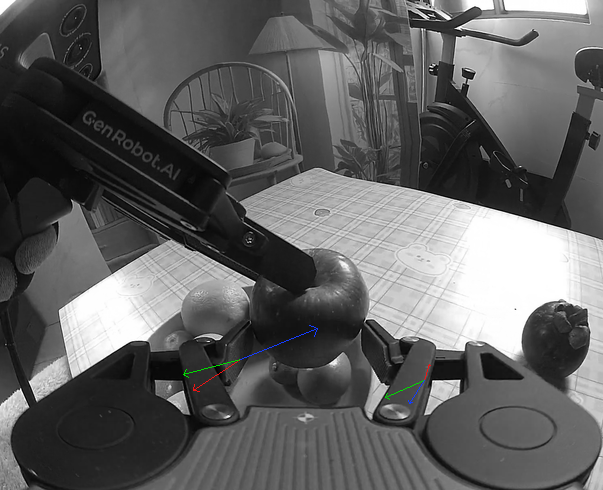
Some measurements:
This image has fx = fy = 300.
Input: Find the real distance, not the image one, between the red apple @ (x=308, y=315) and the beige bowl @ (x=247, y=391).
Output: 123 mm
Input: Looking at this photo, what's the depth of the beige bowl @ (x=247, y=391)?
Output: 197 mm
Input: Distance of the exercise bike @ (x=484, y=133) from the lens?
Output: 899 mm
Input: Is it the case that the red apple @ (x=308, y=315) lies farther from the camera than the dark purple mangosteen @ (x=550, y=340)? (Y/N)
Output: N
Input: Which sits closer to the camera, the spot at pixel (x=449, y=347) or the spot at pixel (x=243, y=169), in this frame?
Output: the spot at pixel (x=449, y=347)
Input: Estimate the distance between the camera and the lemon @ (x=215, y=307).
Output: 222 mm
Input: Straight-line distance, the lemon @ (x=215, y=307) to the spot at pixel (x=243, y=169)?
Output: 756 mm
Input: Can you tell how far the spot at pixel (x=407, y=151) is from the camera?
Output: 1111 mm
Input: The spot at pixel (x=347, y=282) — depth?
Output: 121 mm
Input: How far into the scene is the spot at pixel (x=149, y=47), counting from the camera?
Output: 640 mm
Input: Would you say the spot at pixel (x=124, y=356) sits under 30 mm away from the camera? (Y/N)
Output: N
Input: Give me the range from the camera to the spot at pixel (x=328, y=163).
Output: 1016 mm
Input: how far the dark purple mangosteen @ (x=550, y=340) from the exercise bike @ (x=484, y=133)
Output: 1021 mm
